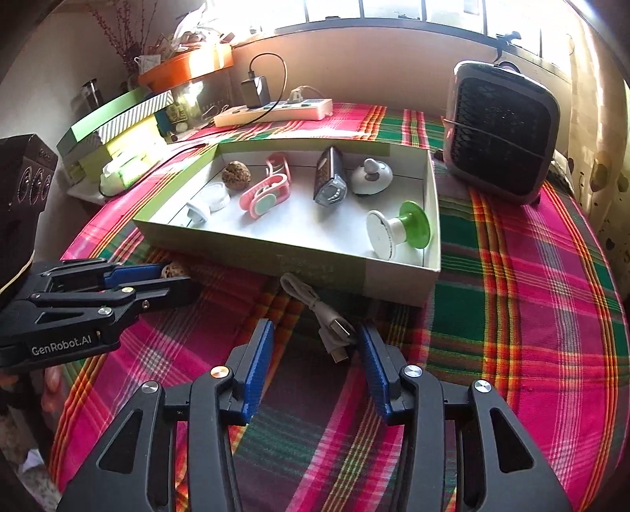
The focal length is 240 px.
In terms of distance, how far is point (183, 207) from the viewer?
9.05 inches

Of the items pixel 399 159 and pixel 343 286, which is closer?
pixel 343 286

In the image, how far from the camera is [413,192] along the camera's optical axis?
7.84 inches

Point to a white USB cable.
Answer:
(323, 315)

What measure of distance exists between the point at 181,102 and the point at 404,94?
0.547m

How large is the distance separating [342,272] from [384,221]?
0.038 metres

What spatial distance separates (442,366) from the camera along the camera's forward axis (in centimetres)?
10.8

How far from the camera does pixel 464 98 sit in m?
0.149

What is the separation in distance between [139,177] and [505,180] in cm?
52.2

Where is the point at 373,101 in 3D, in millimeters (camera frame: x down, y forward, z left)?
(-381, 462, -142)

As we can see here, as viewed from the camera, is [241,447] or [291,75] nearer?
[241,447]

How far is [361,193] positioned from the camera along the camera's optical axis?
19.6cm

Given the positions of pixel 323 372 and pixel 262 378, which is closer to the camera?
pixel 262 378

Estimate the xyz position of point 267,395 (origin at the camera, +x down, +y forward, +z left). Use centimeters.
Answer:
(6.8, 11.1, 2.4)

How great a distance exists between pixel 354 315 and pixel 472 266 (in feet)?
0.306

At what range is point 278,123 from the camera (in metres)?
0.378

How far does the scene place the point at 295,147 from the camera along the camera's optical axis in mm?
231

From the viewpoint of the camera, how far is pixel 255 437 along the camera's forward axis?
0.096 m
